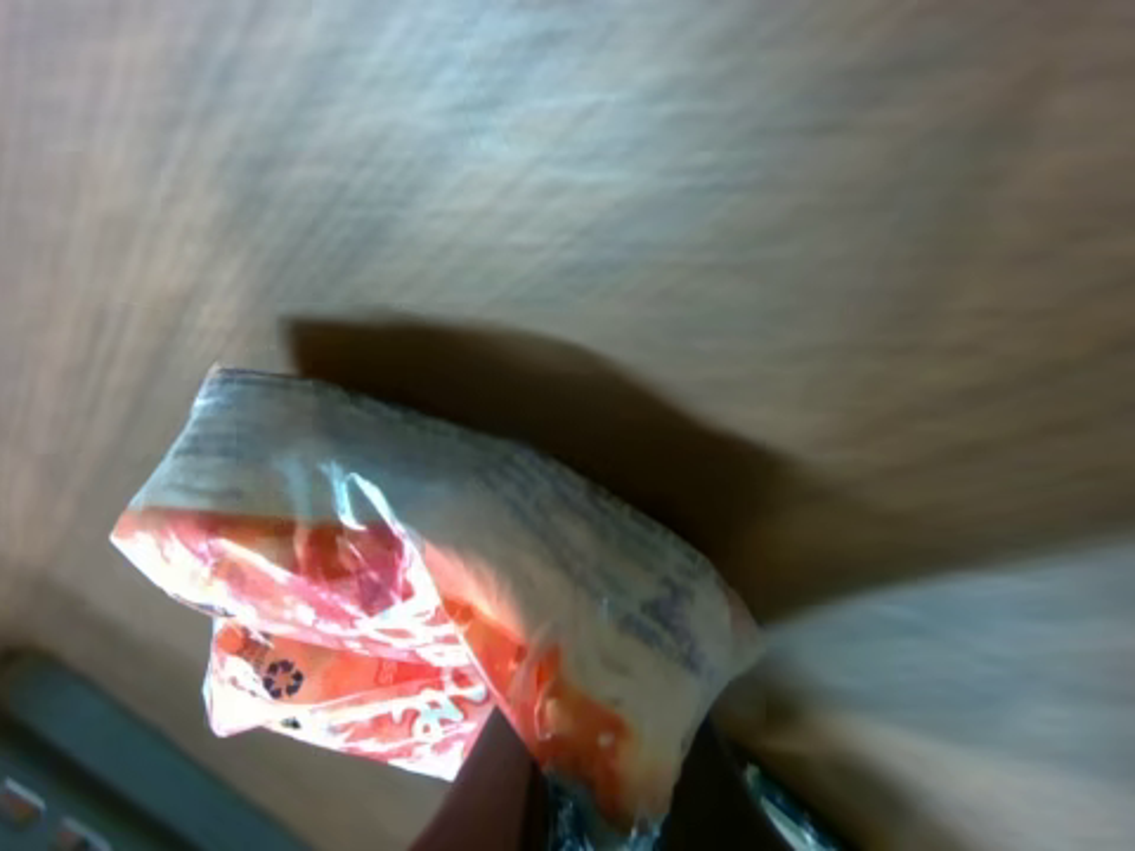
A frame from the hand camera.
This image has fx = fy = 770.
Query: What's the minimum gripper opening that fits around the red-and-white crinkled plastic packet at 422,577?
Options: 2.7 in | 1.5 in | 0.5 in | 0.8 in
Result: 2.7 in
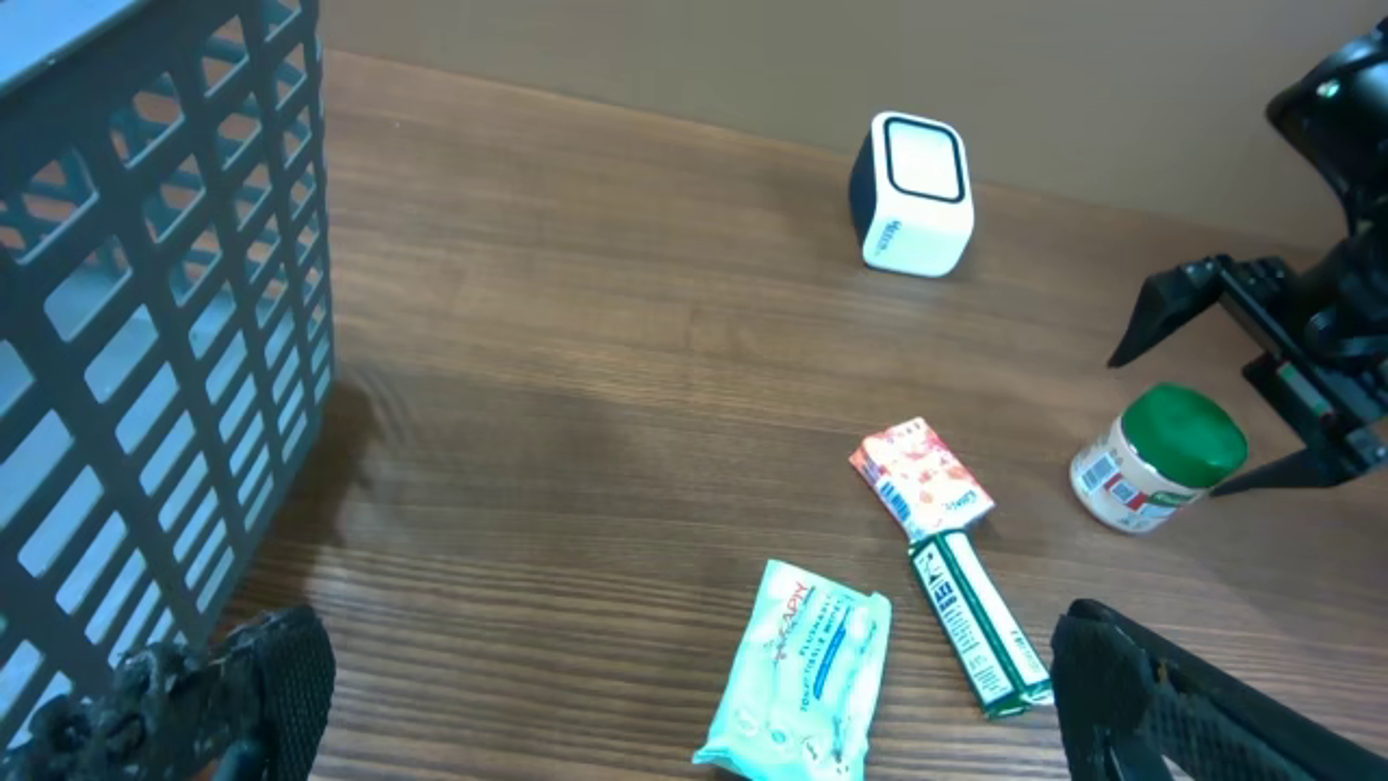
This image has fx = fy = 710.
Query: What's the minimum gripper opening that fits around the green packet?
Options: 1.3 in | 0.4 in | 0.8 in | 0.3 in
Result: 1.3 in
